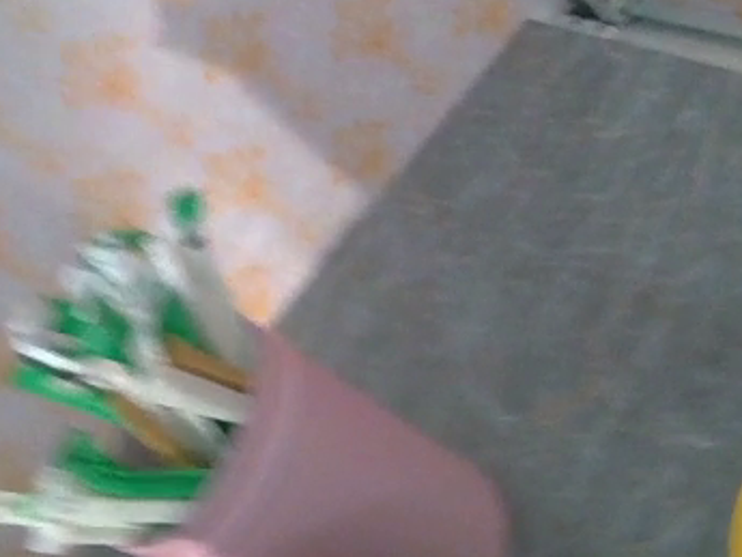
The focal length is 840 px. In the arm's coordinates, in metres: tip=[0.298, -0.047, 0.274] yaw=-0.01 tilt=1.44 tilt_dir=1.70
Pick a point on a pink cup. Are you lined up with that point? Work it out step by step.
Pink cup: at (336, 519)
Spot straight below the gripper: below the image
Gap right in the image ≈ -0.148 m
Gap up in the image ≈ 0.132 m
Image right, in the arm's axes = (cos(yaw), sin(yaw)) = (cos(-0.01), sin(-0.01)) = (1.000, -0.010)
Image up, in the arm's axes = (-sin(yaw), cos(yaw)) = (0.010, 1.000)
Move = gap right * image right + gap up * image up = -0.148 * (1.000, -0.010) + 0.132 * (0.010, 1.000) = (-0.147, 0.133) m
Goal = tip + move = (0.298, -0.047) + (-0.147, 0.133) = (0.151, 0.086) m
Length of the move = sqrt((-0.147)^2 + 0.133^2) = 0.198 m
Lined up (within 0.02 m)? 0.198 >= 0.02, so no
